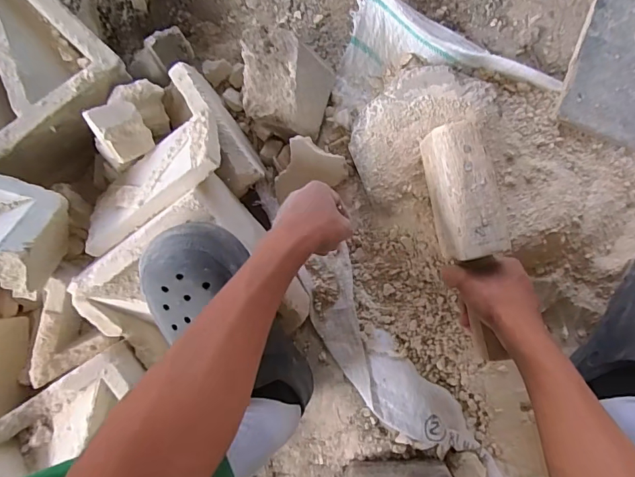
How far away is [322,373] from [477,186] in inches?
12.55

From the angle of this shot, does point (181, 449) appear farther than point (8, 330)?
No

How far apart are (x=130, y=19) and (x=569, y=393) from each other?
728mm

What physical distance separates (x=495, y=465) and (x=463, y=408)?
0.270ft

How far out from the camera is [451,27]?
58.3 cm

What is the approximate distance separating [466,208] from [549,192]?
6.10 inches

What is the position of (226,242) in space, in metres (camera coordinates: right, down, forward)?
(-0.089, 0.004, 0.442)

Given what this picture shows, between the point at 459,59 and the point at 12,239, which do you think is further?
the point at 459,59

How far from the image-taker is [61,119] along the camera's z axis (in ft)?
1.779

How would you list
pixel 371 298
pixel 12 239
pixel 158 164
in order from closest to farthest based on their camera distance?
pixel 12 239, pixel 158 164, pixel 371 298

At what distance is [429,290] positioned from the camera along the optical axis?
0.554 m

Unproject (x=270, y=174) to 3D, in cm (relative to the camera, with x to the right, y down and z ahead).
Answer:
(-6.3, -8.8, 60.3)

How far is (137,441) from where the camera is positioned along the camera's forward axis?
25.0cm

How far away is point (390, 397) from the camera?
0.540 metres

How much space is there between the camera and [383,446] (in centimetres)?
53.6

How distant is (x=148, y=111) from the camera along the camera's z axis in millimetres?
557

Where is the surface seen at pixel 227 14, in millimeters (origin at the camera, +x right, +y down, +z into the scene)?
(-129, -327, 646)

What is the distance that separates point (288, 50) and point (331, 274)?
28.4 cm

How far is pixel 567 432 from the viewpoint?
311 mm

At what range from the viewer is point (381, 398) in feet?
1.772

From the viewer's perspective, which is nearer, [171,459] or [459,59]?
[171,459]

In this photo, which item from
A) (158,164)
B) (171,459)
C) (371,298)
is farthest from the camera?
(371,298)

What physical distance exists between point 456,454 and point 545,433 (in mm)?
247
